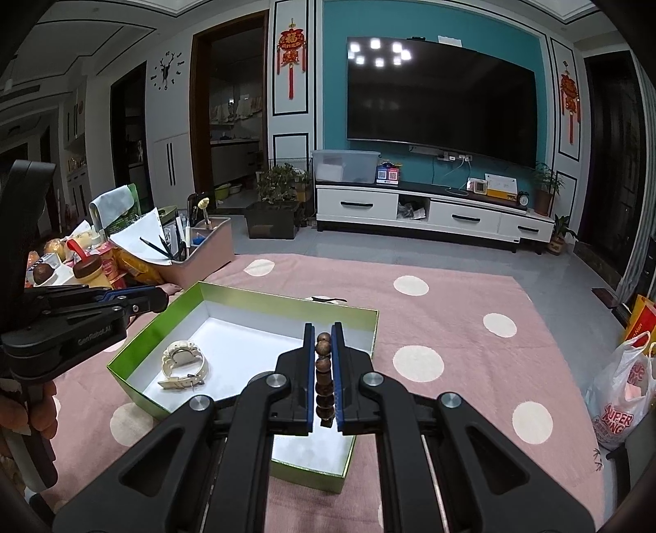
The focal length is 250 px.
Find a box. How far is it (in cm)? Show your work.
Position in the image: (333, 165)
Edge pixels: (313, 165), (376, 167)
Size in the image = √((376 - 313)² + (167 - 165)²) = 63 px
True size ≈ 44.4 cm
Distance = focal length · true size / size in the image = 250 · 44.4 / 63 = 176.2 cm
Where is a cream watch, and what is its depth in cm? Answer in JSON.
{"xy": [181, 352], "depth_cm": 27.8}
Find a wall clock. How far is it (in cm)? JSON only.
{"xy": [160, 80], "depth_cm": 180.4}
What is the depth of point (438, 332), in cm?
35.8
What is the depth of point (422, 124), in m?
1.623
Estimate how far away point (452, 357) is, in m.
0.310
